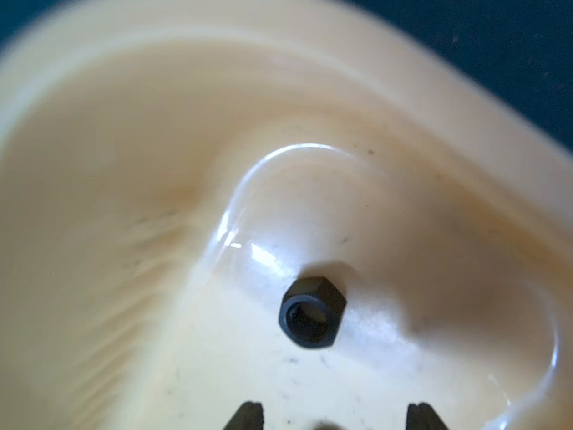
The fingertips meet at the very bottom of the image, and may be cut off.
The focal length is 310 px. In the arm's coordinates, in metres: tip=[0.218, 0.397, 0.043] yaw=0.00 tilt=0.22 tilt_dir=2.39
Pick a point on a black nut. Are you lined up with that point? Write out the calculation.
Black nut: at (314, 302)
Going straight down, the gripper lands at: (333, 373)
Offset right in the picture: about -0.006 m
Offset up in the picture: about 0.032 m
Picture right, in the arm's axes = (cos(yaw), sin(yaw)) = (cos(0.00), sin(0.00)) = (1.000, 0.000)
Picture up, in the arm's axes = (-sin(yaw), cos(yaw)) = (0.000, 1.000)
Move = offset right * picture right + offset up * picture up = -0.006 * (1.000, 0.000) + 0.032 * (0.000, 1.000) = (-0.006, 0.032) m
Goal = tip + move = (0.218, 0.397) + (-0.006, 0.032) = (0.212, 0.429) m
Distance to move = sqrt((-0.006)^2 + 0.032^2) = 0.033 m
Lined up (within 0.02 m)? 0.033 >= 0.02, so no
